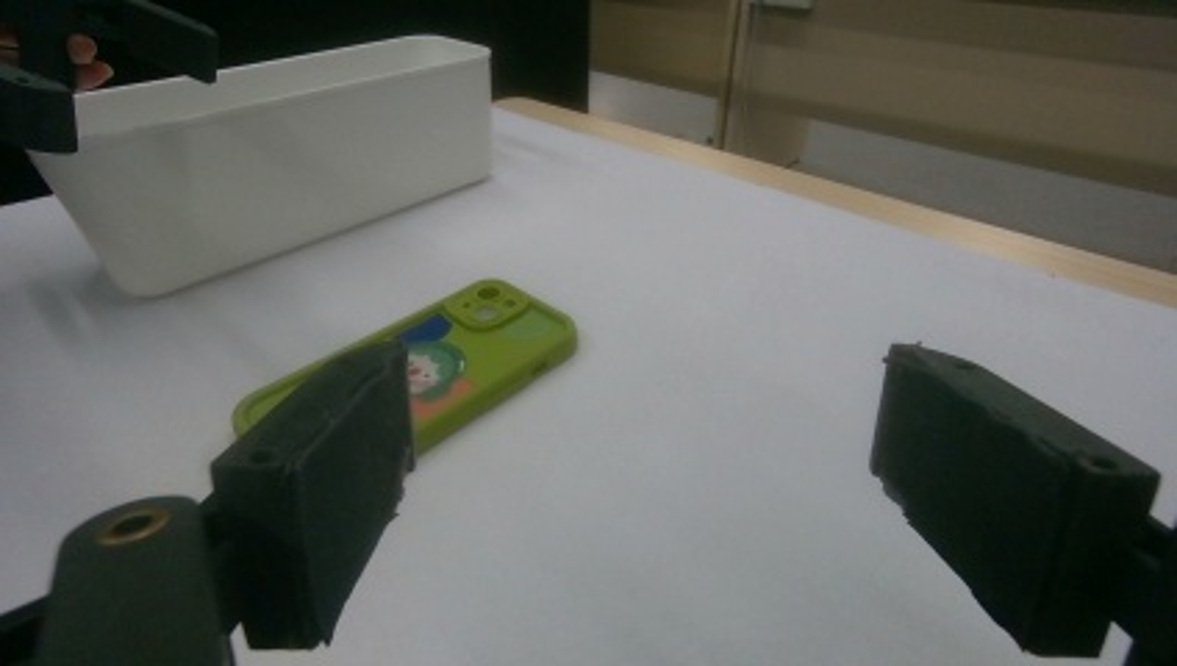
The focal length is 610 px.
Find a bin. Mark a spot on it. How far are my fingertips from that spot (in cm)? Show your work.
Where the fingertips would meet: pixel (636, 366), depth: about 11.2 cm
Bin: pixel (278, 154), depth: about 36.5 cm
Forward = object depth - fingertip depth = 36.5 - 11.2 = 25.3 cm
Right of the fingertips: about -19.7 cm
Down from the fingertips: about -11.5 cm
Total distance = sqrt(forward^2 + right^2 + down^2) = sqrt(25.3^2 + (-19.7)^2 + (-11.5)^2) = 34.1 cm
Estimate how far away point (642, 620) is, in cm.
20.0
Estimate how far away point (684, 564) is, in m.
0.216
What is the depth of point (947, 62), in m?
1.430
